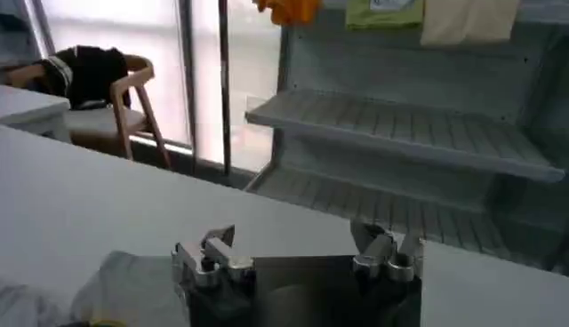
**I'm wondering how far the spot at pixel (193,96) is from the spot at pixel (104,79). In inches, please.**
~19.0 inches

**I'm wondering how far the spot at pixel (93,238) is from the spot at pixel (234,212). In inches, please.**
~6.6 inches

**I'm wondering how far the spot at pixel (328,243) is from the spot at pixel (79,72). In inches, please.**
~71.2 inches

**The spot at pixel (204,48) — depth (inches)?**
Maybe 64.4 inches.

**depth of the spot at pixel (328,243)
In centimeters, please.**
Estimated at 36.4 centimeters.

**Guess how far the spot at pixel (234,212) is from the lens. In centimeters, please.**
Maybe 40.5 centimeters.

